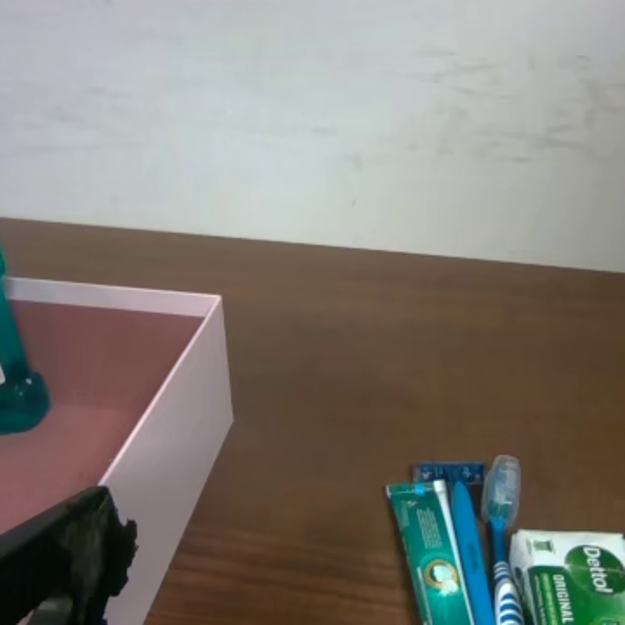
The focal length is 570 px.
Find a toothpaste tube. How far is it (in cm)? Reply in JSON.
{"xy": [419, 500], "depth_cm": 30.5}
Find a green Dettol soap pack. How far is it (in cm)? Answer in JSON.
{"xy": [573, 565], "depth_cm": 25.0}
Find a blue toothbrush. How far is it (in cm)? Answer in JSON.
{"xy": [504, 478], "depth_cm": 30.6}
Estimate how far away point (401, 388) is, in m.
0.413
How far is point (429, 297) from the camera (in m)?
0.546
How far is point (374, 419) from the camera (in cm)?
38.1
